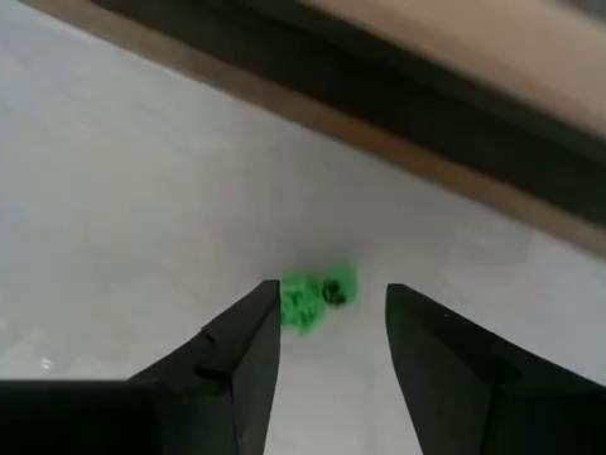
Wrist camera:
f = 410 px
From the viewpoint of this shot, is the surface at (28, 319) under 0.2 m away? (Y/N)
Y
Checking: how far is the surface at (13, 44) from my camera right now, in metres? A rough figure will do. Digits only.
0.12
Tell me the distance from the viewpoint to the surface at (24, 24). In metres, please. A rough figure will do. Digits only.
0.12
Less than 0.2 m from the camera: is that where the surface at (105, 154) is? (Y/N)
Y
